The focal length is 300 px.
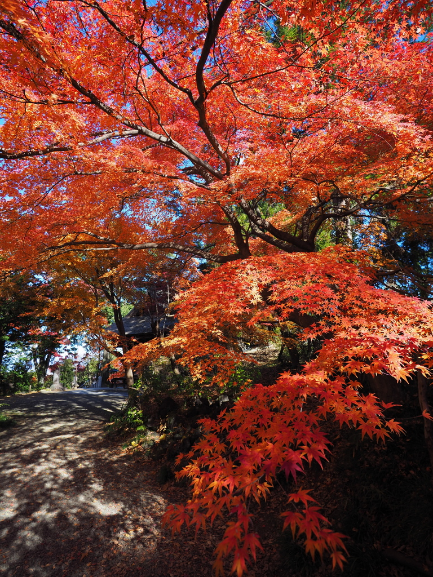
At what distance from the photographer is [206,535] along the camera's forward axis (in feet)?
17.5

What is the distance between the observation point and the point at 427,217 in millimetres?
7152

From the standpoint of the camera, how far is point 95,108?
22.0ft

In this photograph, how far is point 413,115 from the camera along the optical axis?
7008mm

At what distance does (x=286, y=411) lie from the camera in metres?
3.32

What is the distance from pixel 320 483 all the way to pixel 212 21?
7640mm

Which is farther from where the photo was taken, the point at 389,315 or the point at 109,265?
the point at 109,265

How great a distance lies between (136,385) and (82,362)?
20.8 metres

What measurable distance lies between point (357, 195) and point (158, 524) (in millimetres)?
7592

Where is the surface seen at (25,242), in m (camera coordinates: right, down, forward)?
(-4.88, -1.19, 7.59)

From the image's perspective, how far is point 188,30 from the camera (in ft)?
14.6

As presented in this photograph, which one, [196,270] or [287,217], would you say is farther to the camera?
[196,270]

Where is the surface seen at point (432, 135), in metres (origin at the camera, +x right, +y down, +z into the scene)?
(5.02, -3.56, 6.91)

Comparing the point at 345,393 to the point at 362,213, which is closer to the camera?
the point at 345,393

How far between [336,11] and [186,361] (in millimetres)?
7625

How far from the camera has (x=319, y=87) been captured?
6.37 m

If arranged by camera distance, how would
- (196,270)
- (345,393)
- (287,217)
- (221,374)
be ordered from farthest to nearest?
1. (196,270)
2. (287,217)
3. (221,374)
4. (345,393)

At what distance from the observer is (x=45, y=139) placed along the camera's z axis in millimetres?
5812

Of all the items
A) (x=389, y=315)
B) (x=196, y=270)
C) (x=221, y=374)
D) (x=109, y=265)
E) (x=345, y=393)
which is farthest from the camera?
(x=196, y=270)

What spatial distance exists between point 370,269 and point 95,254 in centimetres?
837

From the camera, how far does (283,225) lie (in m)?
9.59

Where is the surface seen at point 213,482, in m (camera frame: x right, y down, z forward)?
(-0.02, 1.67, 2.57)

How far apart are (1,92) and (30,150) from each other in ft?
2.97
